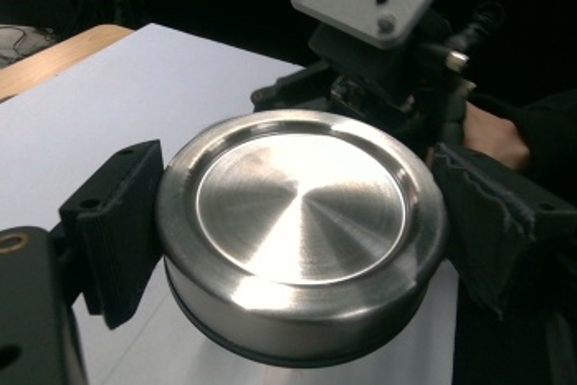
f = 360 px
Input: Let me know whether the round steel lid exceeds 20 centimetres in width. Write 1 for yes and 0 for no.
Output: 0
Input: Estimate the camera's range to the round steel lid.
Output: 9.1 centimetres
